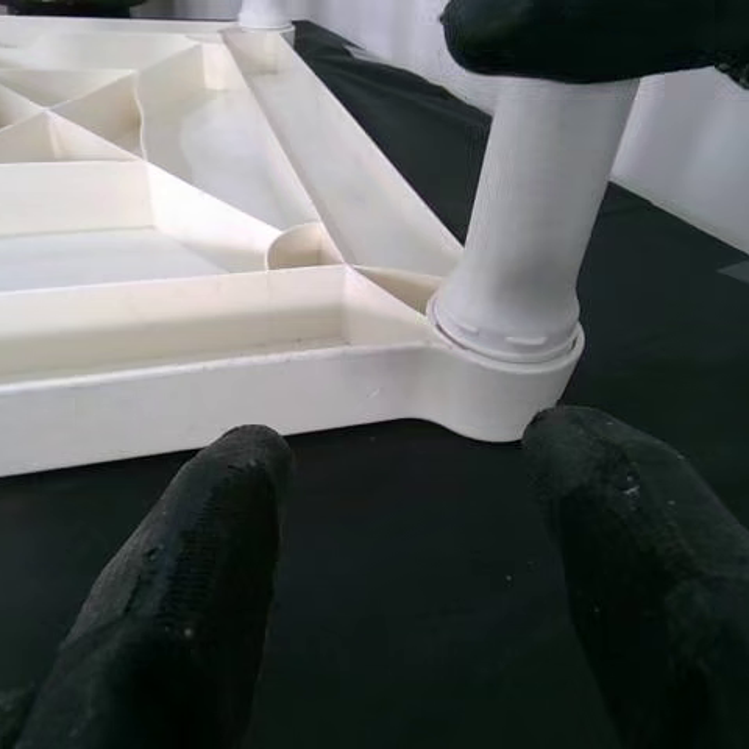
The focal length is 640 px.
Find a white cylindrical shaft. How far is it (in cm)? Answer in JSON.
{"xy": [506, 305], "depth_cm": 20.3}
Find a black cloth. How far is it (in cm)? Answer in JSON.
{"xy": [422, 632], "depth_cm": 16.5}
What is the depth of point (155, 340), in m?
0.219
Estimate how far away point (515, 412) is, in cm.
21.8
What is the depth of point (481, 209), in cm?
19.5
